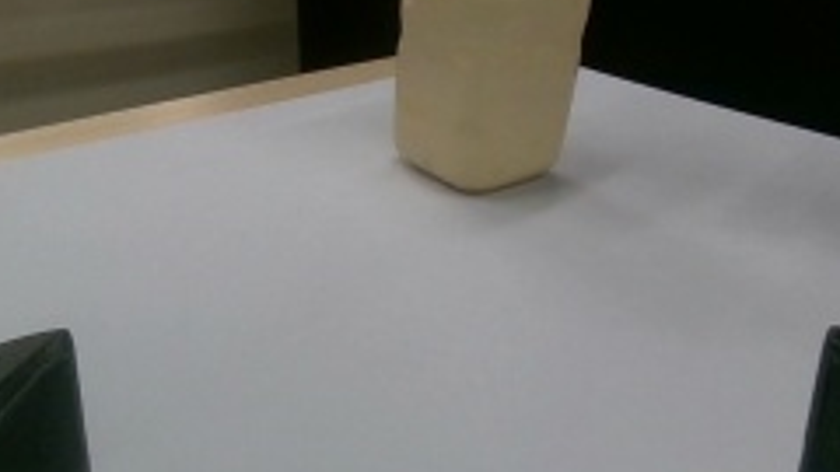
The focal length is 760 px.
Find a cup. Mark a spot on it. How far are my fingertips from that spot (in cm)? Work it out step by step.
Where the fingertips would meet: pixel (433, 358), depth ≈ 11.4 cm
Cup: pixel (495, 19), depth ≈ 37.5 cm
Forward = object depth - fingertip depth = 37.5 - 11.4 = 26.1 cm
Right of the fingertips ≈ 5.3 cm
Down from the fingertips ≈ -15.1 cm
Total distance = √(forward² + right² + down²) = √(26.1² + 5.3² + (-15.1)²) = 30.6 cm
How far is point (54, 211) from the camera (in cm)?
38.8
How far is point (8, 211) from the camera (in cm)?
38.5
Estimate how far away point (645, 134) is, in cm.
53.5
